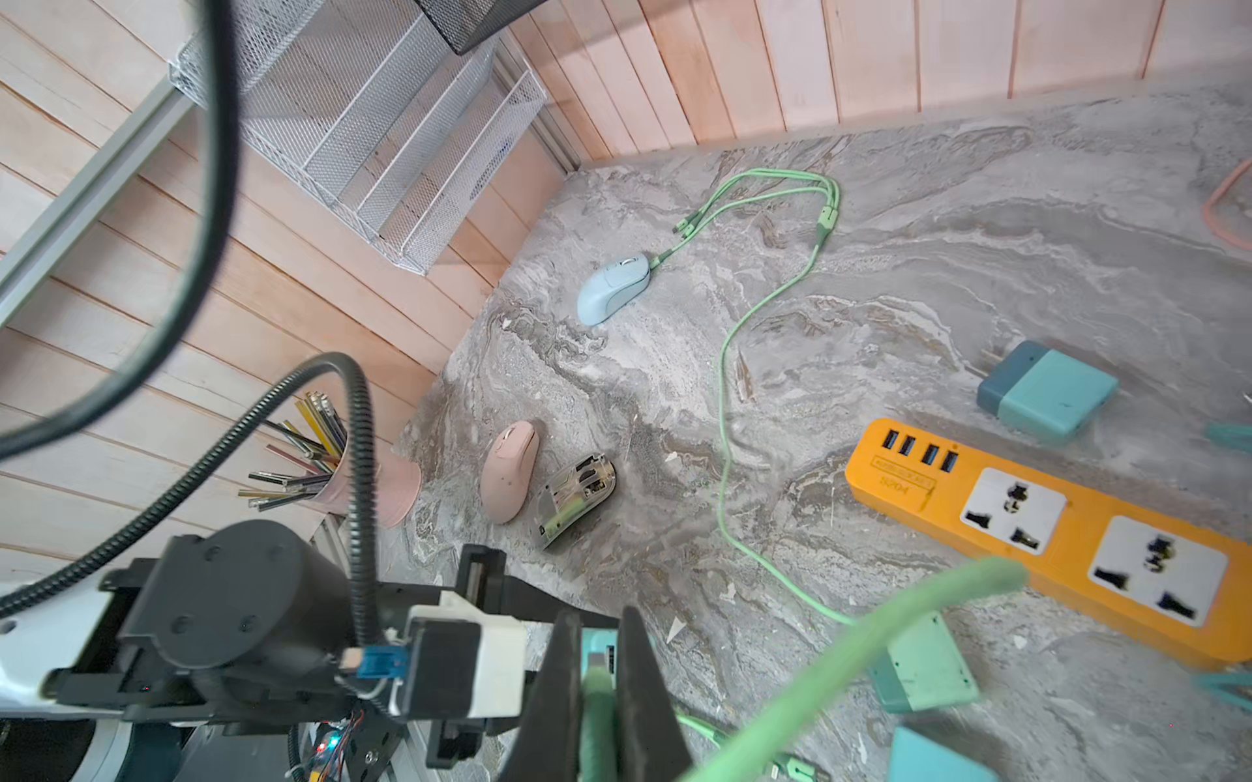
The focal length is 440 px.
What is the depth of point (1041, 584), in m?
0.226
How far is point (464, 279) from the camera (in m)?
0.769
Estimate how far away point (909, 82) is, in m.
0.441
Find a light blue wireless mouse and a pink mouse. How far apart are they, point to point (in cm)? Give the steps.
Light blue wireless mouse: at (612, 289), depth: about 52.7 cm
Pink mouse: at (508, 470), depth: about 48.0 cm
Gap in the image plane: about 22.6 cm
Depth gap = 52.7 - 48.0 = 4.7 cm
Distance = sqrt(gap in the image plane^2 + depth gap^2) = sqrt(22.6^2 + 4.7^2) = 23.1 cm
